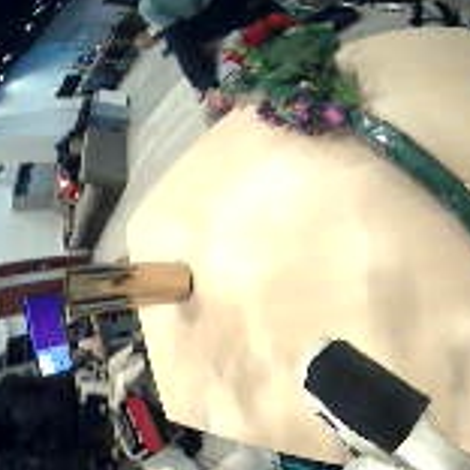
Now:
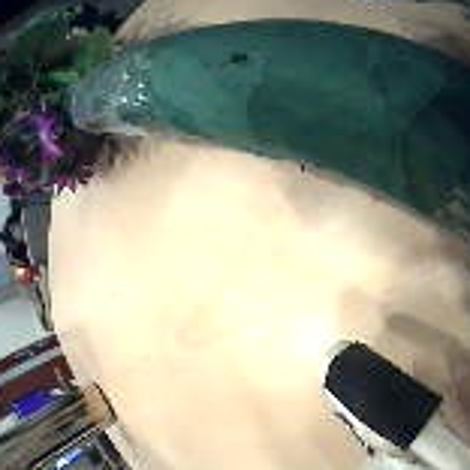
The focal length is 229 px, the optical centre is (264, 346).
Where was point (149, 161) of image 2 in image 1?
[351, 147]
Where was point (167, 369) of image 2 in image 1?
[313, 235]
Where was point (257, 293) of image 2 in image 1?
[387, 208]
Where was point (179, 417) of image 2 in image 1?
[301, 268]
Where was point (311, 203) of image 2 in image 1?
[412, 190]
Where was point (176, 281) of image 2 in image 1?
[348, 196]
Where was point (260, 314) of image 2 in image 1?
[385, 215]
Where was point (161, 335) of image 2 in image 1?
[321, 217]
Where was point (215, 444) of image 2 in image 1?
[324, 282]
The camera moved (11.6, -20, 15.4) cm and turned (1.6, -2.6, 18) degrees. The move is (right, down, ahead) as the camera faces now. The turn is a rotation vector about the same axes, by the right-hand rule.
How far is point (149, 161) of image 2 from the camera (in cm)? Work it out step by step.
Same point in image 1: (351, 147)
Lens distortion: too large to triangulate
Depth by eye ≈ 10.7 cm
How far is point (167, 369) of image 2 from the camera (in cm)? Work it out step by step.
Same point in image 1: (313, 235)
Lens distortion: too large to triangulate
Depth by eye ≈ 18.0 cm
